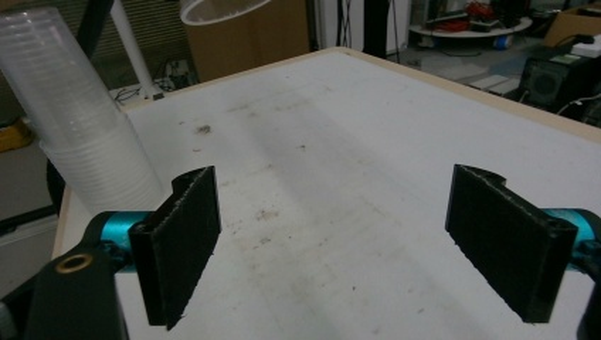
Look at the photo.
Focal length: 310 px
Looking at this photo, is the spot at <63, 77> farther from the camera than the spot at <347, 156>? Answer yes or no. no
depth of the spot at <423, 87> The estimated depth of the spot at <423, 87> from the camera is 46.5 centimeters.
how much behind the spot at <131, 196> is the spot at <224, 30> The spot at <224, 30> is more remote from the camera than the spot at <131, 196> by 170.0 centimeters.
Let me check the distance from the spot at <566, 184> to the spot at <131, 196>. Between the spot at <566, 184> and the spot at <131, 196>, the distance is 39.1 centimeters.
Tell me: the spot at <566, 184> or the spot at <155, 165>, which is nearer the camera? When the spot at <566, 184> and the spot at <155, 165> are compared by distance to the camera, the closer is the spot at <566, 184>.
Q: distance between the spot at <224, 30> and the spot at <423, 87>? Between the spot at <224, 30> and the spot at <423, 87>, the distance is 183.4 centimeters.
